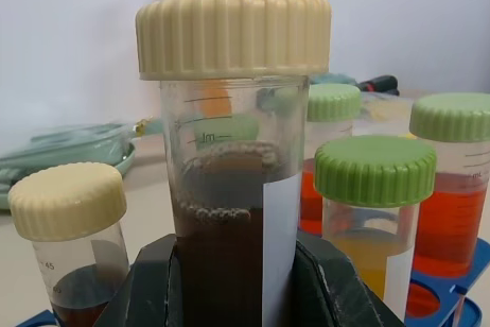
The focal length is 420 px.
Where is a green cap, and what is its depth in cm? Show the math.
Pixel: (377, 171)
Opposite edges: (315, 171), (434, 171)
Size in pixels = 434 - 315 = 119 px
Physical size: about 3.4 cm
Depth = focal length * physical size / size in pixels = 420 * 3.4 / 119 = 12.0 cm
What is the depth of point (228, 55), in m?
0.06
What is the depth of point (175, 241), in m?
0.09
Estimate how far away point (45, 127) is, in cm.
57.1
